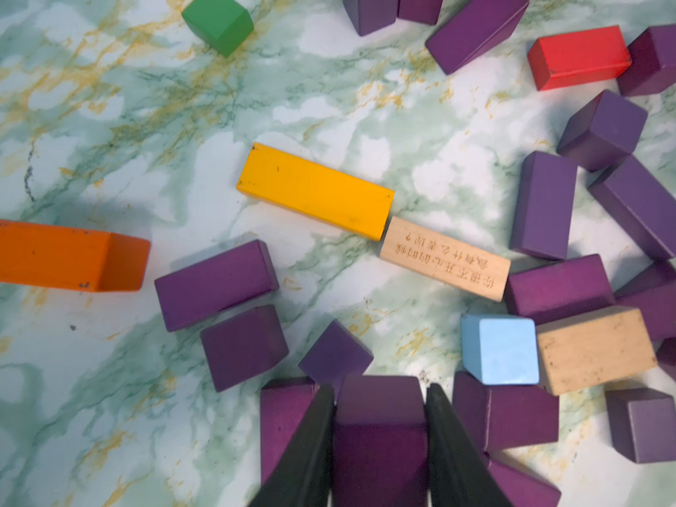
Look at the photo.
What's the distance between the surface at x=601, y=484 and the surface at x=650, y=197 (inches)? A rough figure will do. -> 6 inches.
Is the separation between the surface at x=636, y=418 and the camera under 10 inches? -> Yes.
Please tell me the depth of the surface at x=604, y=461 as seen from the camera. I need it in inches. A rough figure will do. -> 6 inches.
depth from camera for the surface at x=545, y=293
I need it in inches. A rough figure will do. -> 6 inches.
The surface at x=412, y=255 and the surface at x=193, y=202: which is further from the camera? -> The surface at x=193, y=202.
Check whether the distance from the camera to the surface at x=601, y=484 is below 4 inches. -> No.
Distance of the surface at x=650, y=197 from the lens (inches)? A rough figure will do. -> 6 inches.
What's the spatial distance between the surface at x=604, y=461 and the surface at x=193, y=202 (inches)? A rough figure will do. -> 11 inches.
